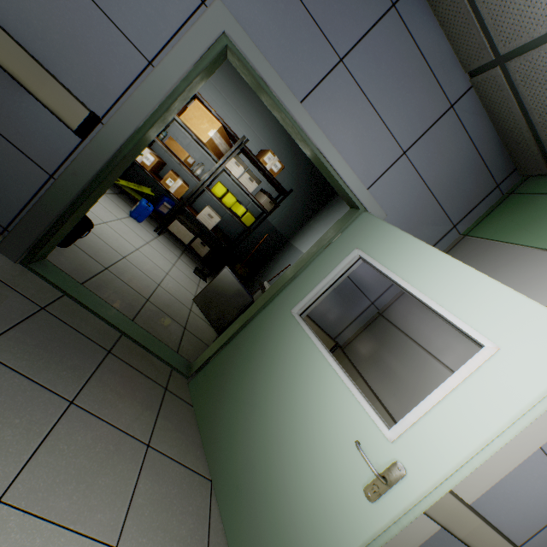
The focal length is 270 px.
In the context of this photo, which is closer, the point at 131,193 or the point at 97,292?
the point at 97,292

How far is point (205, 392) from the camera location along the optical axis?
2139mm

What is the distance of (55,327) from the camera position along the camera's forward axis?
5.78 ft

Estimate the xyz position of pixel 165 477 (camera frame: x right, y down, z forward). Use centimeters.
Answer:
(-62, 117, 156)

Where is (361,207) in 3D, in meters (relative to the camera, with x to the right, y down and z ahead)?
(0.71, -0.54, 2.22)

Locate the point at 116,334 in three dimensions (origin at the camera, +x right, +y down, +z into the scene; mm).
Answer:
(-1228, 478, 2141)

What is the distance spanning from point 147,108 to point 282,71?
3.07 feet

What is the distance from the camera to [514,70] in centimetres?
180

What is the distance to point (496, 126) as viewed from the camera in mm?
2188

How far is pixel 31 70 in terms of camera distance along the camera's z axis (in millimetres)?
1605

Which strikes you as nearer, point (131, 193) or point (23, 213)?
point (23, 213)

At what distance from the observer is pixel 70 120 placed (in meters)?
1.71

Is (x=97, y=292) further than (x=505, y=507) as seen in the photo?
Yes

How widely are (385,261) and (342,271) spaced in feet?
1.00

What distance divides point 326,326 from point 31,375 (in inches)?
80.0

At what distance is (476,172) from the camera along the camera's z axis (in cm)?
229

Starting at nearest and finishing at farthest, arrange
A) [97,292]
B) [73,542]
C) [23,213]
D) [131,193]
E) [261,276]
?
[73,542] < [23,213] < [97,292] < [131,193] < [261,276]

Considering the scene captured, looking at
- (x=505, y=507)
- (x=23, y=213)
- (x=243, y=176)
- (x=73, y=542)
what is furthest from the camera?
(x=243, y=176)

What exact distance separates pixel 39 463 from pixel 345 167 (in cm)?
243

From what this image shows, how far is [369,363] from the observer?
7.13 feet

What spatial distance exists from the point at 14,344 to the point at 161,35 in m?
2.01

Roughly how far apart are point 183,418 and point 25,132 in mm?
2178

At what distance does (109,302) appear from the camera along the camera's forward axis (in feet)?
7.81
